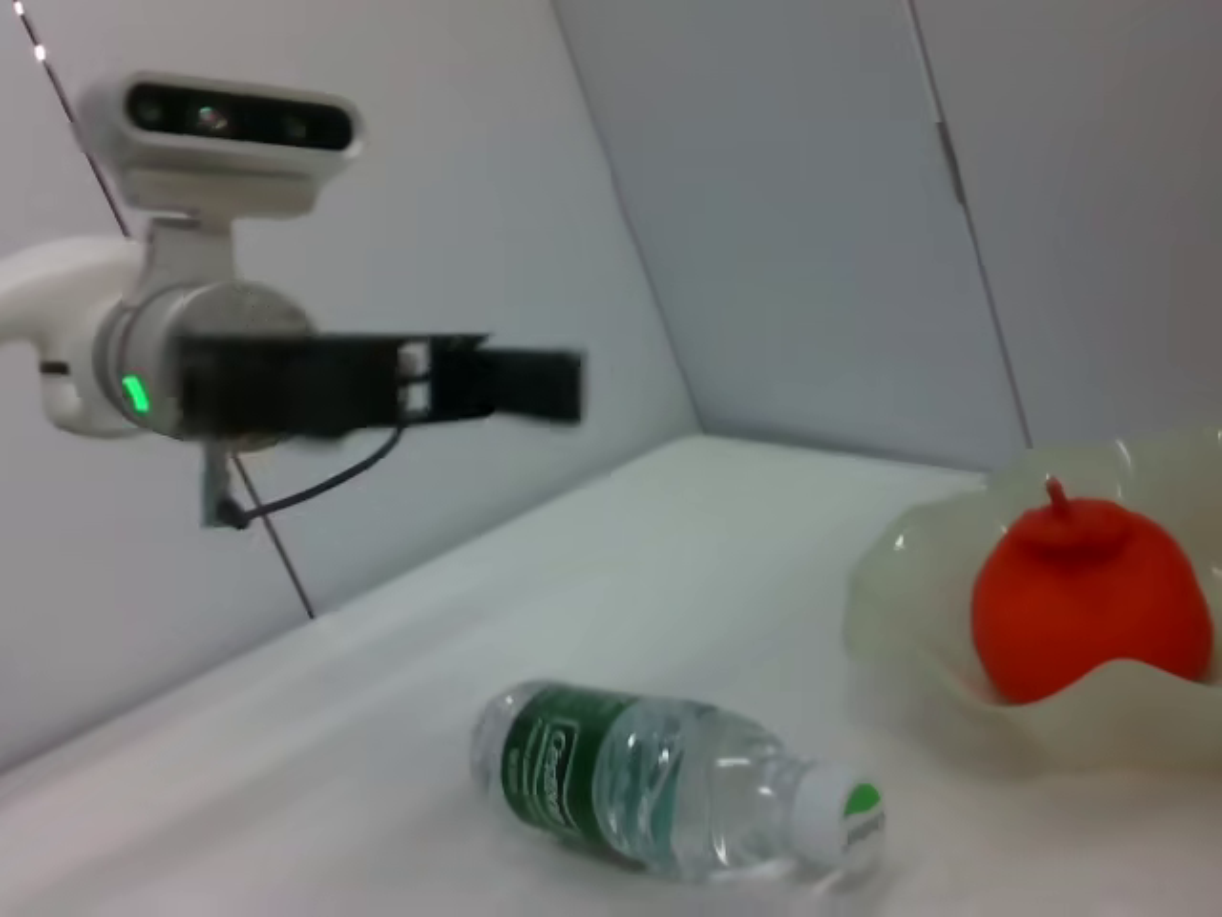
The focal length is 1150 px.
Q: Could you tell me whether the bottle would fit into a gap 50 millimetres wide? Yes or no?
A: no
Q: Camera-to-pale green fruit plate range? Roughly is fine.
A: 505 millimetres
Q: Tell me the distance from the viewpoint to the orange. Roughly is fine.
A: 424 millimetres
